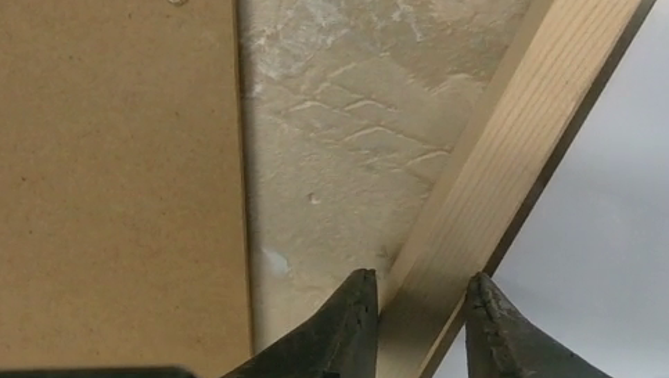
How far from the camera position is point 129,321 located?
17.8 centimetres

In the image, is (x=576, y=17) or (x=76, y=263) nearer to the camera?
(x=576, y=17)

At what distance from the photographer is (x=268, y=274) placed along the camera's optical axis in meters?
0.17

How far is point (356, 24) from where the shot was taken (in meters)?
0.14

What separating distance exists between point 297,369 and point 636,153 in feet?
0.33

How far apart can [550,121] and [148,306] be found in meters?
0.12

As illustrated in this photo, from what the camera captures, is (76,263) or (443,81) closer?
(443,81)

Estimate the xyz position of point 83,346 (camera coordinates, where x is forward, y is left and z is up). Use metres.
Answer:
(0.184, 0.070, -0.045)

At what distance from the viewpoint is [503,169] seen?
0.424 feet

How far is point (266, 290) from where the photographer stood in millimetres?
171

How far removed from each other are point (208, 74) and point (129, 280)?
0.06 m

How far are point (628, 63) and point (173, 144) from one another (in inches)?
4.32

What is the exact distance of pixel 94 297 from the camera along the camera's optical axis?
17.6 centimetres

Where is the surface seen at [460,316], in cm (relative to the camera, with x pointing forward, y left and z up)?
(15.8, -3.4, -3.4)

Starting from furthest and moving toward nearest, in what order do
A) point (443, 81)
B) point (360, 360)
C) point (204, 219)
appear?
point (204, 219) > point (443, 81) > point (360, 360)

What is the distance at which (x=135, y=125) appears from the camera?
5.98 inches

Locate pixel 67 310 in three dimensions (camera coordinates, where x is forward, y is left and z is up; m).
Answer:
(0.179, 0.073, -0.034)

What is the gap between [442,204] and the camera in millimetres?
136

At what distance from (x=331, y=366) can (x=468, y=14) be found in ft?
0.28

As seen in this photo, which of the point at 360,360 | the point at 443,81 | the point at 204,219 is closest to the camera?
the point at 360,360

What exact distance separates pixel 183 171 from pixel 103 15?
39mm

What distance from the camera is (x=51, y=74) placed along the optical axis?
0.498 feet

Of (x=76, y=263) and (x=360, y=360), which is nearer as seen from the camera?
(x=360, y=360)
